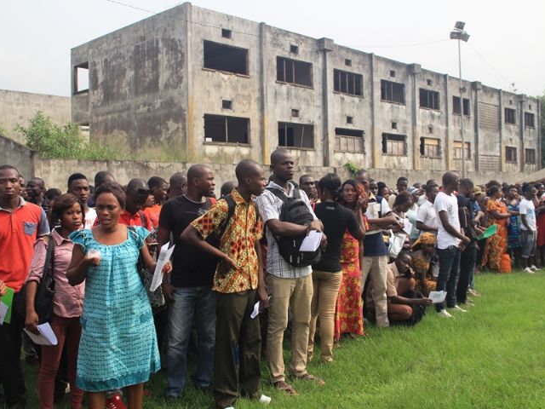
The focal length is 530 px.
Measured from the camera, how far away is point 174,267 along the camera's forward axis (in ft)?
15.1

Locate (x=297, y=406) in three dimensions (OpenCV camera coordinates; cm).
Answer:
(20, 164, 429)

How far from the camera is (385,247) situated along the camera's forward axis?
6.76 metres

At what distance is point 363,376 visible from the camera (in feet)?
16.6

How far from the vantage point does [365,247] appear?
22.2ft

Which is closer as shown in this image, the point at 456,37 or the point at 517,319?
the point at 517,319

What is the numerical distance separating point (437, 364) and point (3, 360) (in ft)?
13.0

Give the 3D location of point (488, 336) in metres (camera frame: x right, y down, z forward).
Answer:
(2.53, 1.55, 6.23)

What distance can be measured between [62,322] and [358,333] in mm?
3562

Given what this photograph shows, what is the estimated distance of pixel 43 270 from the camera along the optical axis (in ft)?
12.9

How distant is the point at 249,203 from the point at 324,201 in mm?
1314

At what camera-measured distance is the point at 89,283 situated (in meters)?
3.47

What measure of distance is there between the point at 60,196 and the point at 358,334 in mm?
3849

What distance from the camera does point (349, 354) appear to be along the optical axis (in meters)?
5.70

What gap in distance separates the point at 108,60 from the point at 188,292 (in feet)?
68.0

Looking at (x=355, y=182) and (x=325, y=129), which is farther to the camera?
(x=325, y=129)

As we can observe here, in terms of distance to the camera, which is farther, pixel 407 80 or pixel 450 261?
pixel 407 80

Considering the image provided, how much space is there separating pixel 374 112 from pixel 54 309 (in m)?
25.7

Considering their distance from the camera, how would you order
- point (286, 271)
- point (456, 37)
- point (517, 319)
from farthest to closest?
point (456, 37)
point (517, 319)
point (286, 271)

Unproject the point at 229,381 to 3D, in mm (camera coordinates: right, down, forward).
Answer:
(-344, 1413, 4213)

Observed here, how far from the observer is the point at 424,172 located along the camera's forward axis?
2598 centimetres

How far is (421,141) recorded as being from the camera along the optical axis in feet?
103

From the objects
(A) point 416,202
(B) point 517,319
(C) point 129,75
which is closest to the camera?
(B) point 517,319
